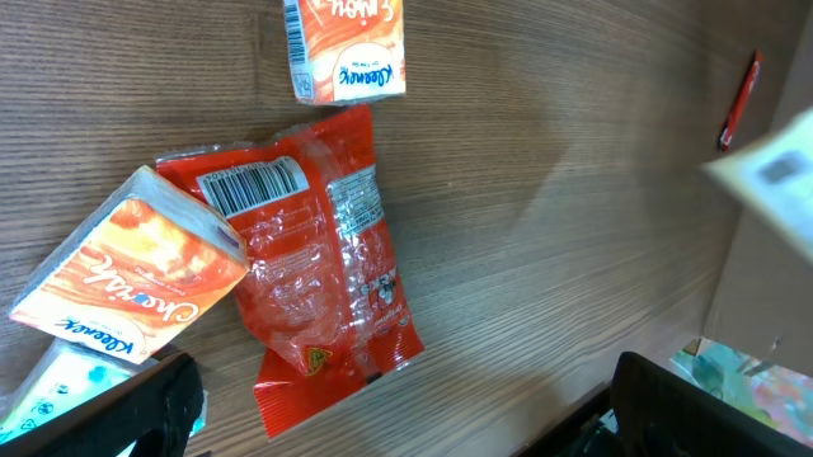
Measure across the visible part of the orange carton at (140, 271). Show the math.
Physical size ~ 7.1 cm
Endpoints: (72, 340), (206, 206)
Size in pixels = sqrt((206 - 72)**2 + (340 - 206)**2) = 190 px
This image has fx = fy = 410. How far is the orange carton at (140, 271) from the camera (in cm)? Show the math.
Depth = focal length * physical size / size in pixels = 410 * 7.1 / 190 = 15.3 cm
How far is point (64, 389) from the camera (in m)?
0.156
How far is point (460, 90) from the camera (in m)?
0.279
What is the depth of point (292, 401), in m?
0.220
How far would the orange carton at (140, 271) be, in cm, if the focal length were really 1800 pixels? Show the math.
Depth = focal length * physical size / size in pixels = 1800 * 7.1 / 190 = 67.3 cm
